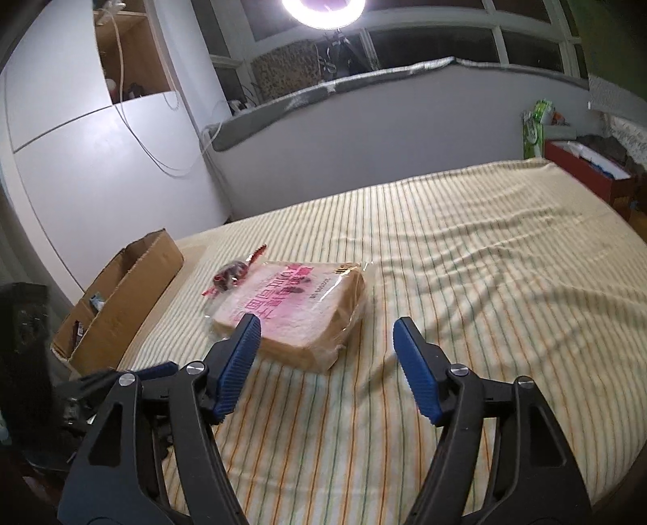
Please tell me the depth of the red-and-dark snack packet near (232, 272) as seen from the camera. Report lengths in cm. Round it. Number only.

22

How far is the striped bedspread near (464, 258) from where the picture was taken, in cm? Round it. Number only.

19

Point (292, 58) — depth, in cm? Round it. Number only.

102

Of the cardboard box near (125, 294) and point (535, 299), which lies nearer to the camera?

point (535, 299)

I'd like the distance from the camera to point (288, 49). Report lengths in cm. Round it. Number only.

100

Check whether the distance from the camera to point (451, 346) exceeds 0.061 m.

yes

